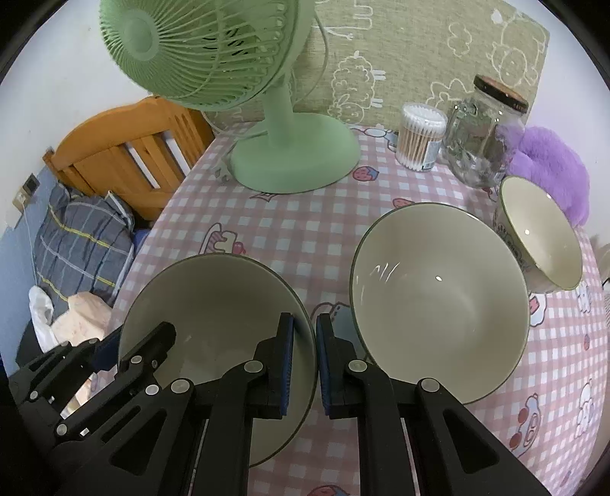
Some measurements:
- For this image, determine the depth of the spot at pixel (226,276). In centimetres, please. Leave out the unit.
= 13.9
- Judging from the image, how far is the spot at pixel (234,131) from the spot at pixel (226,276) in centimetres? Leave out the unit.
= 31.0
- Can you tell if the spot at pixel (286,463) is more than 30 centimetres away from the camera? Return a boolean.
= false
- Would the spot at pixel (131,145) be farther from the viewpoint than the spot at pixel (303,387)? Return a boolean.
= true
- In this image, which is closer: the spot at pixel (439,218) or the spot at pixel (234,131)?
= spot at pixel (439,218)
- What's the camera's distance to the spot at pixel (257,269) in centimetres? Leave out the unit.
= 12.9
